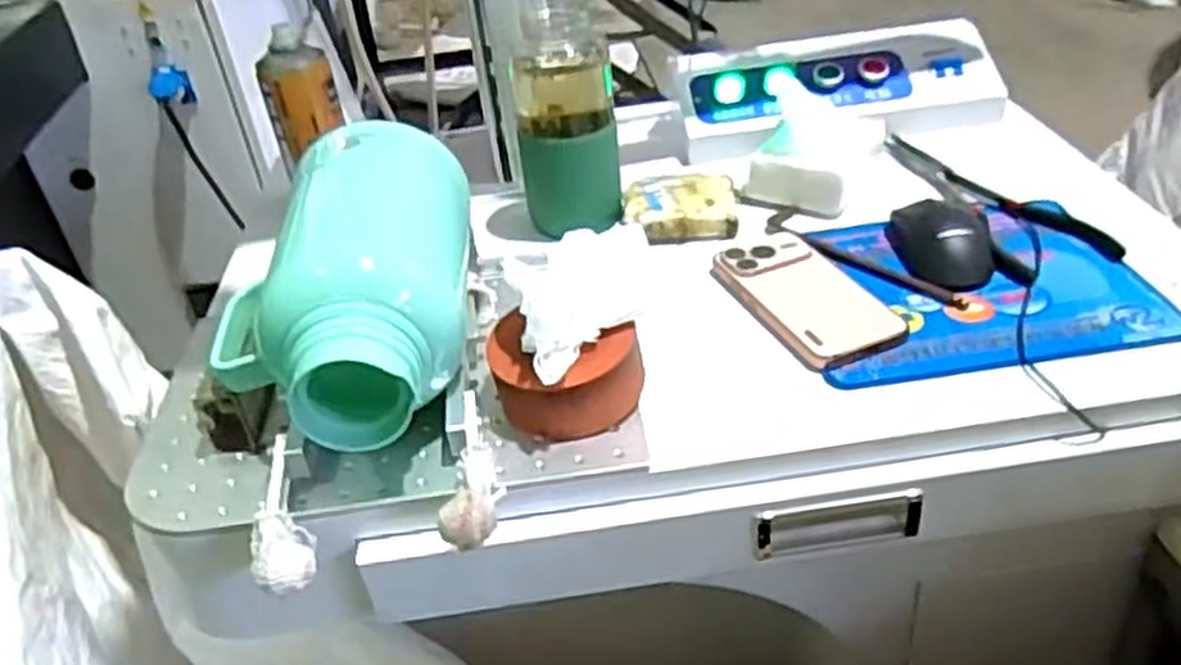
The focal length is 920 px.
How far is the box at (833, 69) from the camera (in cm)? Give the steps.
Opposite edges: (679, 109), (996, 66)
True size parallel to the image plane ≈ 31.9 cm
Size in the image = √((996 - 679)² + (109 - 66)²) = 320 px
Depth = focal length × true size / size in the image = 920 × 31.9 / 320 = 91.7 cm
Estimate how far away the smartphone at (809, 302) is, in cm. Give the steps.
Opposite edges: (735, 246), (868, 353)
True size parallel to the image plane ≈ 12.9 cm
Size in the image = √((868 - 735)² + (353 - 246)²) = 171 px
Depth = focal length × true size / size in the image = 920 × 12.9 / 171 = 69.4 cm
